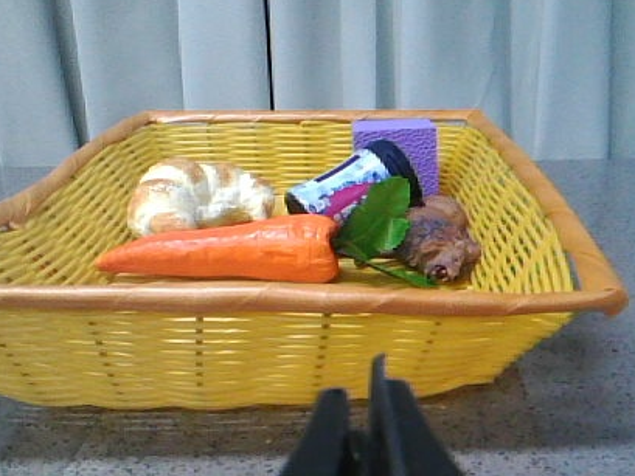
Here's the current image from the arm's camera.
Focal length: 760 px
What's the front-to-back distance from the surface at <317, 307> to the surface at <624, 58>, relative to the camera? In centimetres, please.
47
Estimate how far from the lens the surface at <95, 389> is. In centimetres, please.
30
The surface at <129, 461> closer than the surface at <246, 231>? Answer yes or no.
Yes.
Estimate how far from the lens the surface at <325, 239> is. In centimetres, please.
43
